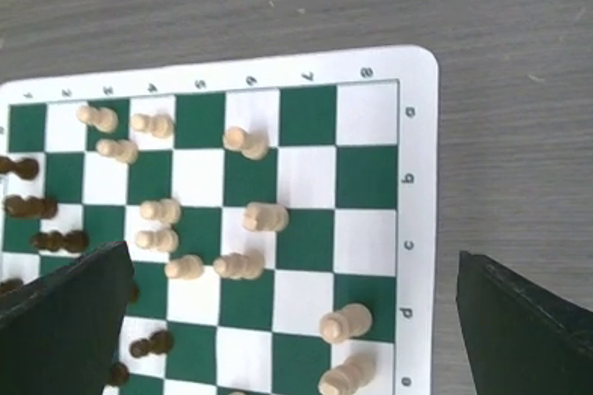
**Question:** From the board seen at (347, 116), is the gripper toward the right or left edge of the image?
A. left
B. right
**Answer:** A

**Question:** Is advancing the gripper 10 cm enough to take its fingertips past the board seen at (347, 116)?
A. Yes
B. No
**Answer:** B

